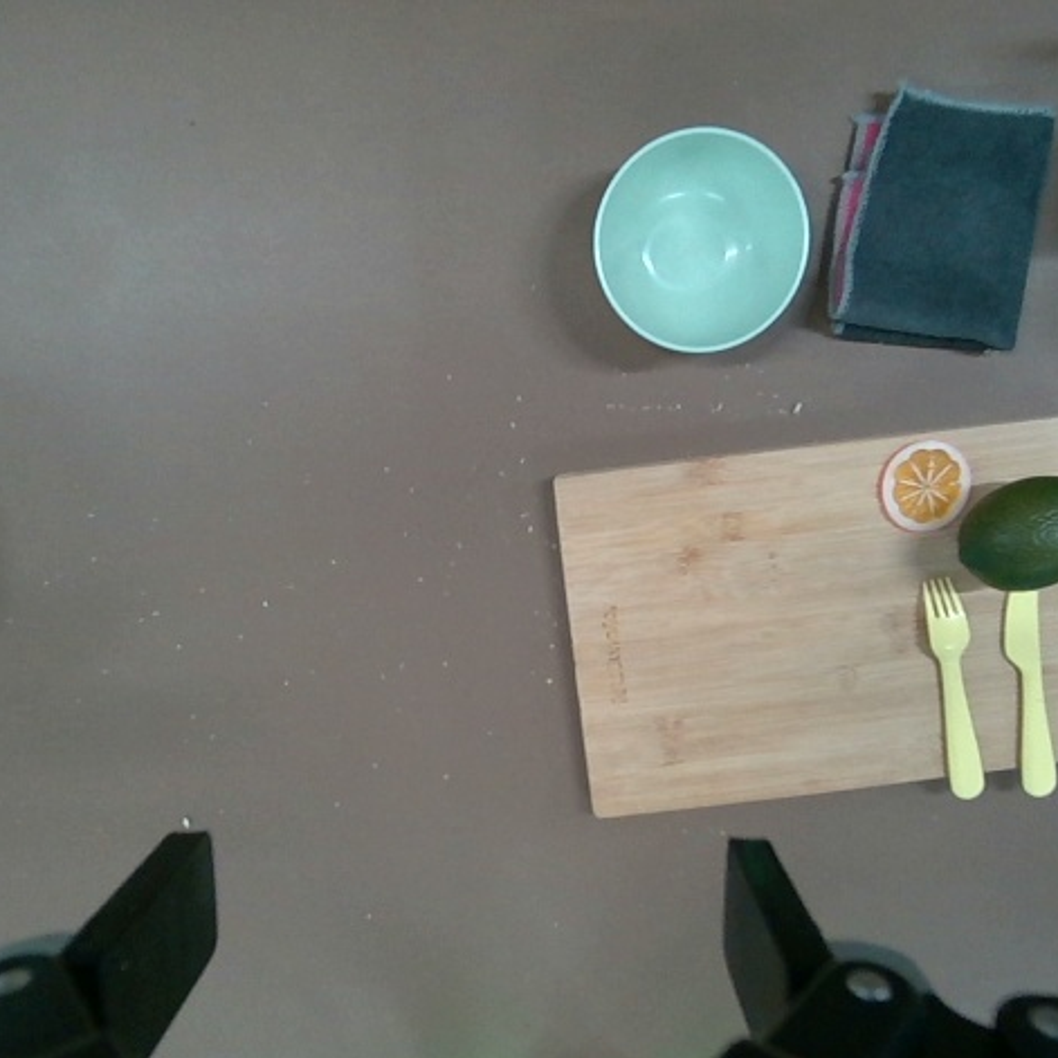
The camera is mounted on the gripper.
Q: Across, is the green bowl located at [699, 239] bigger than 26 cm? Yes or no?
A: No
Q: Is it the avocado located at [1032, 529] or the yellow fork located at [955, 695] that's closer to the camera? Answer in a sentence.
A: Between the avocado located at [1032, 529] and the yellow fork located at [955, 695], the lens is nearest to the avocado.
Q: I'd like to know the distance between the dark cloth located at [942, 187] and the yellow knife located at [1032, 690]. Answer in a sentence.
A: Measured in 3D, the distance from the dark cloth located at [942, 187] to the yellow knife located at [1032, 690] is 32.6 cm.
